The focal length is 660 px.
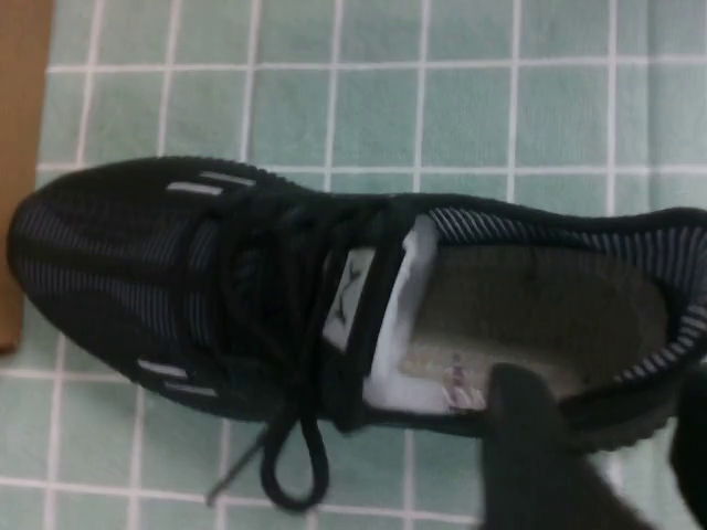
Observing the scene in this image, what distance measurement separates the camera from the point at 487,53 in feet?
0.86

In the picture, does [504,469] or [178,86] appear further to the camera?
[178,86]

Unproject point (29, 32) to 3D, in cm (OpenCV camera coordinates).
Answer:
(-13.5, -10.2, 28.4)

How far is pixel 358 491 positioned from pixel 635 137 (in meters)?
0.17

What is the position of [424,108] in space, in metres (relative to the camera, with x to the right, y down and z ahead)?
(0.029, -0.064, 0.260)

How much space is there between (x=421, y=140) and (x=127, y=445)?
176 mm

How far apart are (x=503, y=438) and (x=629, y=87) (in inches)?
7.88

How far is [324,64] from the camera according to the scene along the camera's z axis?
274 millimetres

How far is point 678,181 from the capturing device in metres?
0.24

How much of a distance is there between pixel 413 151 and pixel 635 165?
8.0cm

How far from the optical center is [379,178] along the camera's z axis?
0.867 ft

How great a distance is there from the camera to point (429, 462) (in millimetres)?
252

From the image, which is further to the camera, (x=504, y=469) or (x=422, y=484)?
(x=422, y=484)

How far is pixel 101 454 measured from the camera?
286mm

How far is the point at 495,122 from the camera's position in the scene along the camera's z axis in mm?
253

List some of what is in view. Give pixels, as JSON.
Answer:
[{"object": "shoe", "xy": [166, 276]}]

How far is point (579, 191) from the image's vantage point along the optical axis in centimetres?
25.0
